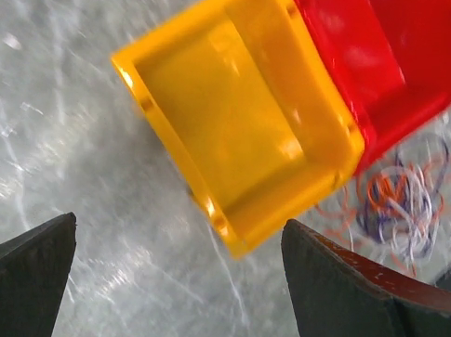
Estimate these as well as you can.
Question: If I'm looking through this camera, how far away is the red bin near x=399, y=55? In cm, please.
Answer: 33.3

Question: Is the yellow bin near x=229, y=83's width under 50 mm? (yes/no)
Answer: no

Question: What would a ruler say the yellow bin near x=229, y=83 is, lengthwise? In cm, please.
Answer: 17.4

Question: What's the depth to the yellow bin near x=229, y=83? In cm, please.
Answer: 30.6

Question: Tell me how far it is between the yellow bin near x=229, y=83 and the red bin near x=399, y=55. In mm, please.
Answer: 166

